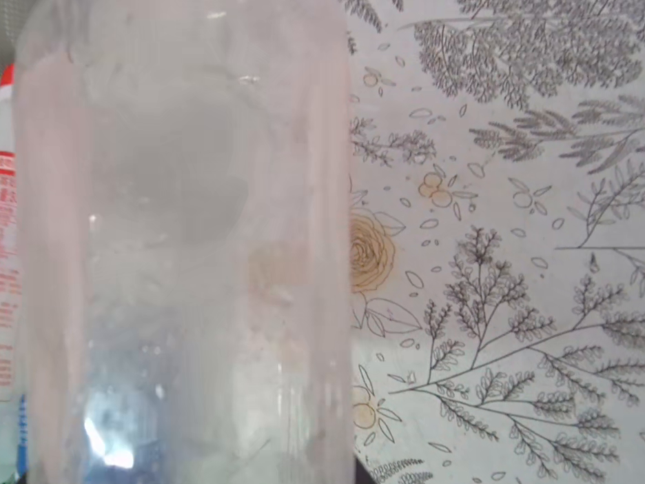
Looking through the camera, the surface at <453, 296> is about 25.0 cm away.
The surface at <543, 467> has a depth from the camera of 23.8 cm.
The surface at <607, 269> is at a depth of 25.9 cm.
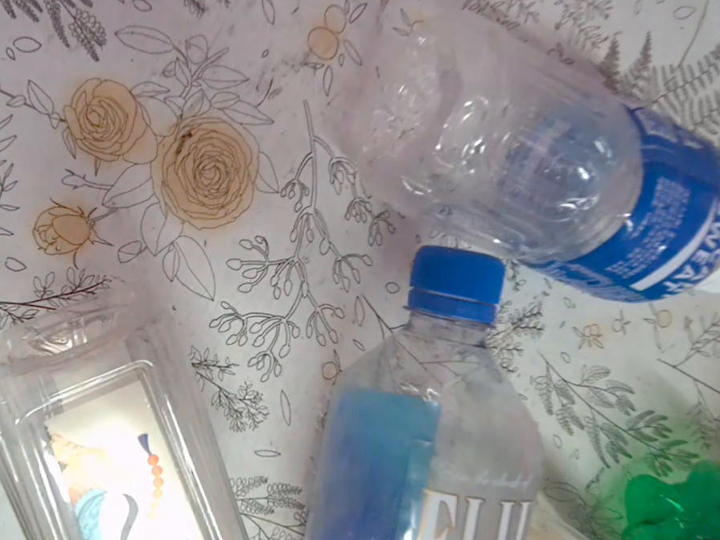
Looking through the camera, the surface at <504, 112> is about 18.2 cm away.
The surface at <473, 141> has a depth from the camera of 18.1 cm.
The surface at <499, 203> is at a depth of 19.1 cm.
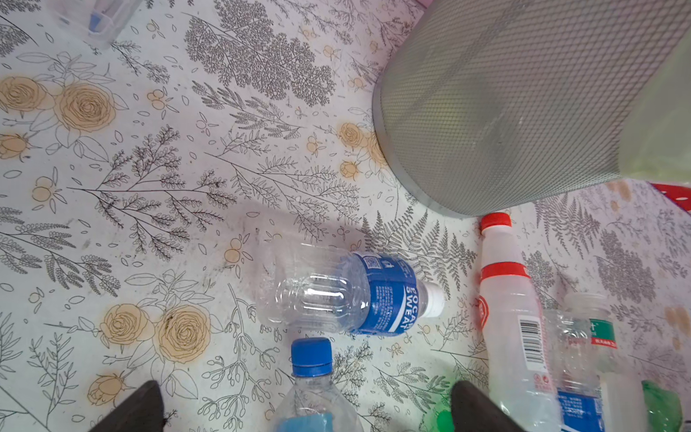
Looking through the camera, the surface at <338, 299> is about 21.5 cm away.
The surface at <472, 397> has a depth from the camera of 8.6 cm.
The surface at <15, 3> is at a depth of 20.9 cm.
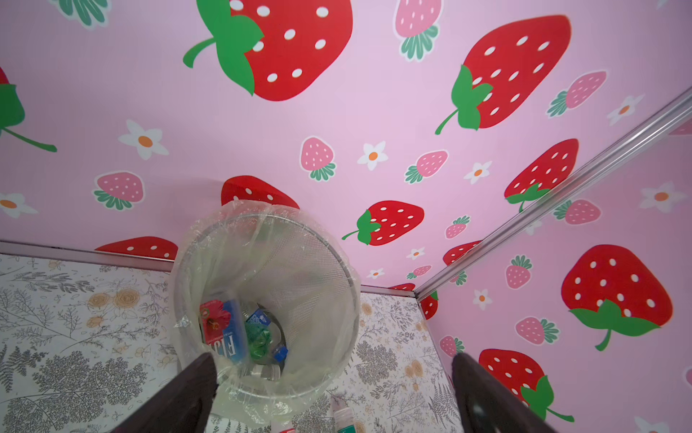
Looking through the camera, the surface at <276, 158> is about 45.2 cm away.
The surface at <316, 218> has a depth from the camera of 58.7 cm.
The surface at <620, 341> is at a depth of 52.5 cm.
